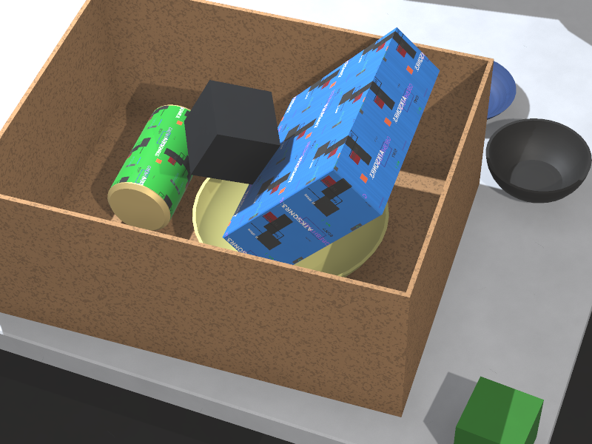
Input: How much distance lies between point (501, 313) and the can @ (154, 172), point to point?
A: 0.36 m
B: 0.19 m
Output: A
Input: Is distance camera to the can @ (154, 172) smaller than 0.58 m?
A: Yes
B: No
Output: B
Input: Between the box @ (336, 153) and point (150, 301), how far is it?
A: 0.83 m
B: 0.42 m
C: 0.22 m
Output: C
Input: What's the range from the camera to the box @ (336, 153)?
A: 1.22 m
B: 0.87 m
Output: A
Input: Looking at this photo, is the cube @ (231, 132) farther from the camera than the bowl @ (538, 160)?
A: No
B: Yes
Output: A
